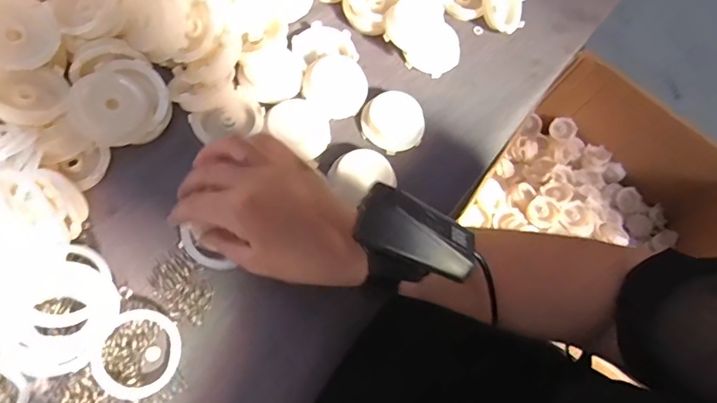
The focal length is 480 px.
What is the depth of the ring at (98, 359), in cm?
30.9
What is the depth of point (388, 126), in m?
0.396
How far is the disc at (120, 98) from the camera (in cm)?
35.0
